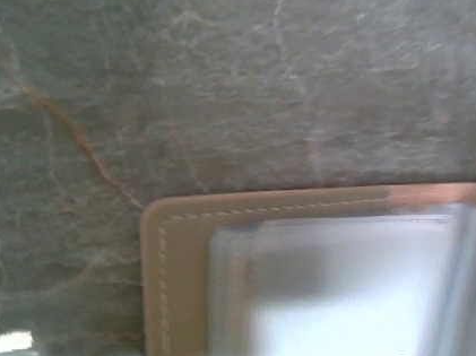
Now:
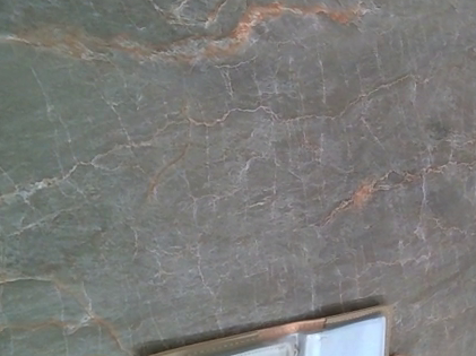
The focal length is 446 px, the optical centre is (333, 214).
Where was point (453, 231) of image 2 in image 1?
out of view
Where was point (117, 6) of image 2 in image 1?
out of view
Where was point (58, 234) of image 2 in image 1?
out of view
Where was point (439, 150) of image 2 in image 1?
out of view
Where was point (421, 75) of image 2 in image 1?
out of view
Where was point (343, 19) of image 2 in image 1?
out of view
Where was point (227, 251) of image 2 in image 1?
[339, 0]
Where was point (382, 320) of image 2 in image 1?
out of view
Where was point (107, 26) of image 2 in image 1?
out of view
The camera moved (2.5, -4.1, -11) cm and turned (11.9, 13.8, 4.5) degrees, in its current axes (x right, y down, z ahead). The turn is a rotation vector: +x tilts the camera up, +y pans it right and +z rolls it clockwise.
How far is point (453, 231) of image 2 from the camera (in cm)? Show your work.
In image 1: out of view, so can't triangulate
Estimated depth ≈ 33.9 cm
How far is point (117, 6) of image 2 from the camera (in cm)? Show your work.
In image 1: out of view, so can't triangulate
Estimated depth ≈ 16.4 cm
